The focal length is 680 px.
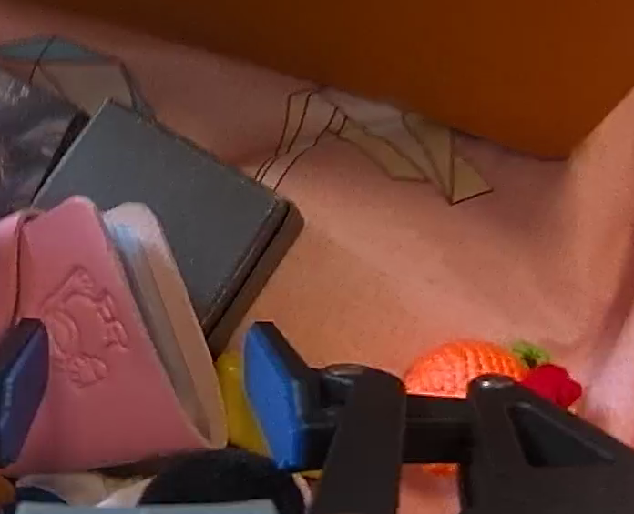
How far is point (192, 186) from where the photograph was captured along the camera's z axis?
0.206m

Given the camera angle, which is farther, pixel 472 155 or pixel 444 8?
pixel 472 155

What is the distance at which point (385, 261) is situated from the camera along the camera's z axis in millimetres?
227

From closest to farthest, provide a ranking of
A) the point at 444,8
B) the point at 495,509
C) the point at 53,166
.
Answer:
the point at 495,509 < the point at 444,8 < the point at 53,166

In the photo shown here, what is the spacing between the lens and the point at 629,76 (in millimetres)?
173

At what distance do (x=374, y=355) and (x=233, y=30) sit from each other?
0.117m

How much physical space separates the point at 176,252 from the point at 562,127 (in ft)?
0.429

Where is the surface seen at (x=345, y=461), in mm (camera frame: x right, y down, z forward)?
(4, 23, 75)

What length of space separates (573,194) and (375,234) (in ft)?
0.248

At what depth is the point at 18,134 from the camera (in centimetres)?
22.1

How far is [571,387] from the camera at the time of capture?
0.179 m

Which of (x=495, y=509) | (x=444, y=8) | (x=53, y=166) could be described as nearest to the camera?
(x=495, y=509)

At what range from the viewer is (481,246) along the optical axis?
23.0 centimetres

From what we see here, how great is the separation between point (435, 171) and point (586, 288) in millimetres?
68

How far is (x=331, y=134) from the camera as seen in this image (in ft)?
0.781

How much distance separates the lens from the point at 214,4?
0.206m

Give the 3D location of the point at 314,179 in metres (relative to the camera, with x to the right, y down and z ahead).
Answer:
(-0.001, -0.026, 0.233)

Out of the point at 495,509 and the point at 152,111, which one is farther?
the point at 152,111

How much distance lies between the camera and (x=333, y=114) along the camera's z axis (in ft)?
0.786

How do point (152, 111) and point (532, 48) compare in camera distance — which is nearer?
point (532, 48)

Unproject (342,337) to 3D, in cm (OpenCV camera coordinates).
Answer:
(0.9, 2.6, 21.9)

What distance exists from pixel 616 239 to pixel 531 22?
0.329 ft

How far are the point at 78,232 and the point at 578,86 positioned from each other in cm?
14.6
